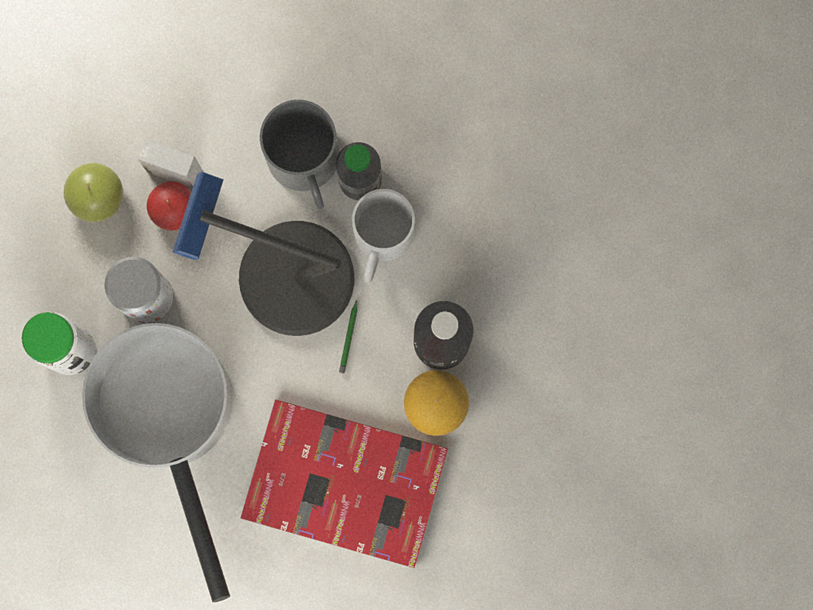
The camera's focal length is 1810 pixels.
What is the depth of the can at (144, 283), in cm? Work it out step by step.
True size ≈ 6.5 cm
Endpoints: (119, 309), (158, 270)
Size in pixels = √((158 − 119)² + (309 − 270)²) = 55 px
Depth = focal length × true size / size in pixels = 1810 × 6.5 / 55 = 213.9 cm
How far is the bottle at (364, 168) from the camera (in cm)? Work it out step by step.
True size ≈ 5.1 cm
Endpoints: (338, 174), (380, 166)
Size in pixels = √((380 − 338)² + (174 − 166)²) = 43 px
Depth = focal length × true size / size in pixels = 1810 × 5.1 / 43 = 214.7 cm
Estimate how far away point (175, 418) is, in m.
2.209
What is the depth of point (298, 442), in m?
2.189
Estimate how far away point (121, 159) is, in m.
2.252
